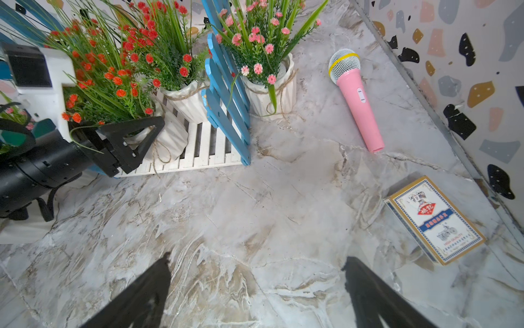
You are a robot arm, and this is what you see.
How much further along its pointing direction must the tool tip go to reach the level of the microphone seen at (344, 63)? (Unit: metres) In the pointing direction, the distance still to close between the jaws and the microphone seen at (344, 63) is 0.278 meters.
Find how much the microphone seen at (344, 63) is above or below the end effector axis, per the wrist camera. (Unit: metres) Aligning the fingers with the microphone seen at (344, 63), as seen in the wrist camera, takes a vertical move of 0.089 meters up.
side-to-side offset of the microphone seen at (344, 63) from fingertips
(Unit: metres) To line the gripper up with the microphone seen at (344, 63), it needs to move 0.140 meters right.
